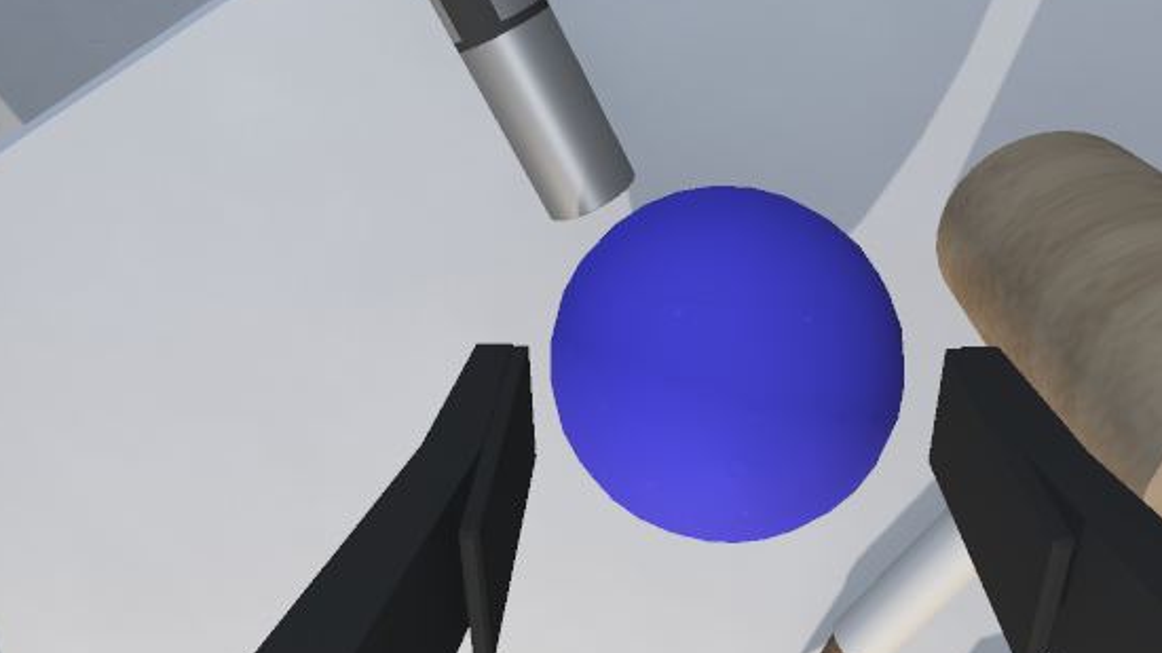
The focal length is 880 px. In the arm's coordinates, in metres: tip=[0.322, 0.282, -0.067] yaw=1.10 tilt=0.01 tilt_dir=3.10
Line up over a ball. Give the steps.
Ball: pixel (727, 364)
Going straight down, the gripper lands at: (729, 376)
Gap right in the image ~ -0.001 m
Gap up in the image ~ 0.002 m
Image right, in the arm's axes = (cos(yaw), sin(yaw)) = (cos(1.10), sin(1.10)) = (0.454, 0.891)
Image up, in the arm's axes = (-sin(yaw), cos(yaw)) = (-0.891, 0.454)
Move = gap right * image right + gap up * image up = -0.001 * (0.454, 0.891) + 0.002 * (-0.891, 0.454) = (-0.002, 0.000) m
Target = tip + move = (0.322, 0.282) + (-0.002, 0.000) = (0.320, 0.282) m
Length of the move = sqrt((-0.002)**2 + 0.000**2) = 0.002 m
Lined up to begin with (within 0.02 m)? 0.002 < 0.02, so yes
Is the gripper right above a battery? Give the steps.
Battery: pixel (503, 28)
Going straight down, the gripper lands at: (729, 376)
Gap right in the image ~ -0.037 m
Gap up in the image ~ 0.043 m
Image right, in the arm's axes = (cos(yaw), sin(yaw)) = (cos(1.10), sin(1.10)) = (0.454, 0.891)
Image up, in the arm's axes = (-sin(yaw), cos(yaw)) = (-0.891, 0.454)
Move = gap right * image right + gap up * image up = -0.037 * (0.454, 0.891) + 0.043 * (-0.891, 0.454) = (-0.055, -0.013) m
Target = tip + move = (0.322, 0.282) + (-0.055, -0.013) = (0.267, 0.269) m
Length of the move = sqrt((-0.055)**2 + (-0.013)**2) = 0.057 m
Lined up (within 0.02 m)? 0.057 >= 0.02, so no
